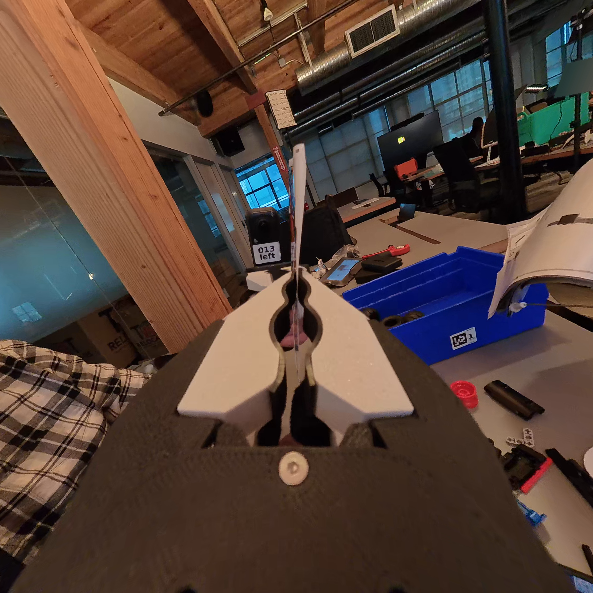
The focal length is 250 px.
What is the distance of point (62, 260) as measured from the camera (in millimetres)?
1749

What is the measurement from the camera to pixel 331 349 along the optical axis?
0.269 ft

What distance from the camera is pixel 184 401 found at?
66 mm

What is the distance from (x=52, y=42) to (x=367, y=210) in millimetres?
1587

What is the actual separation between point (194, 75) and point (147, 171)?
4.60 metres

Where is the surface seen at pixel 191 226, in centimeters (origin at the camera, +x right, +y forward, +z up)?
(-160.3, 380.3, 106.9)

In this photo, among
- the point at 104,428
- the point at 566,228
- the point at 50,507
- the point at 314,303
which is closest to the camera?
the point at 314,303

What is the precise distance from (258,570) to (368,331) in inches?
2.65

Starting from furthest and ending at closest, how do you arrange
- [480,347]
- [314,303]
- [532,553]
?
[480,347] → [314,303] → [532,553]

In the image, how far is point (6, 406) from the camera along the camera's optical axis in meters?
0.30

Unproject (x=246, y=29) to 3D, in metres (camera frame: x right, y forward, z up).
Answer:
(-0.703, 3.465, 3.723)

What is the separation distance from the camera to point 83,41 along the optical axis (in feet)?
1.98

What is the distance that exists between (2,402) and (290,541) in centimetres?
45.1

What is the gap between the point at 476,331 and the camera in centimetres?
39.6

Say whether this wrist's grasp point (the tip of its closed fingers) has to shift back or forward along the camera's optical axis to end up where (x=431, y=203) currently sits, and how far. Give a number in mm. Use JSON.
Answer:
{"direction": "forward", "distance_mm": 4208}

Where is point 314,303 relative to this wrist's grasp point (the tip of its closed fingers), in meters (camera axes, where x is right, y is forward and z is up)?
(0.007, -0.048, -0.018)

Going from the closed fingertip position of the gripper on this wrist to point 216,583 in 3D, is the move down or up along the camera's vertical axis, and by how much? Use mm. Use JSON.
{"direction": "down", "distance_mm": 57}

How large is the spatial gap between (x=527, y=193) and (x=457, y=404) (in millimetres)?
4348

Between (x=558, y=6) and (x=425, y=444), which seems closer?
(x=425, y=444)

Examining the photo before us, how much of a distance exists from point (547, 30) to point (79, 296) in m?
8.77

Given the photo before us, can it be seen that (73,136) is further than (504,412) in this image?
Yes

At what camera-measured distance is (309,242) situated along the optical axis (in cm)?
117.8

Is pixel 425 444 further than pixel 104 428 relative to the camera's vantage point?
No

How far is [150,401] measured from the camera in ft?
0.22

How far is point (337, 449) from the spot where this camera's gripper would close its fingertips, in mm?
111

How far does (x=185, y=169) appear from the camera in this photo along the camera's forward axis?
13.525ft

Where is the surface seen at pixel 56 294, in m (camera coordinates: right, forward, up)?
(-1.596, 1.653, 0.011)
